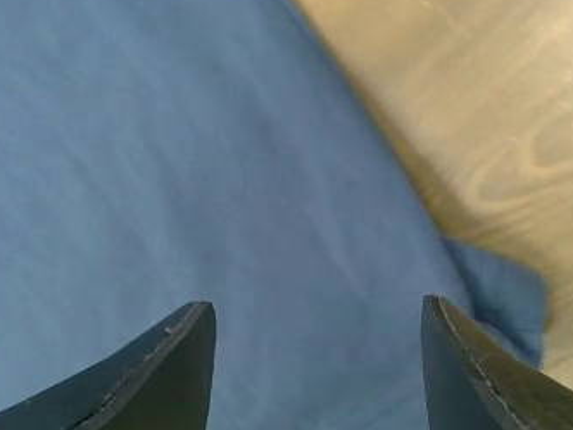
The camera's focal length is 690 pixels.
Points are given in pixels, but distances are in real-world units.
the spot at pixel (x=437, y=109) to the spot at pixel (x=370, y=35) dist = 1.5 inches
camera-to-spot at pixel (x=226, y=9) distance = 11.0 inches
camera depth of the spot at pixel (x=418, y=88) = 9.8 inches
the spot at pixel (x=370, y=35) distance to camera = 10.0 inches
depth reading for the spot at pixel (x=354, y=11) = 10.1 inches
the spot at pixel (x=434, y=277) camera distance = 9.9 inches
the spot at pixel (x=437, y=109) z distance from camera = 9.7 inches
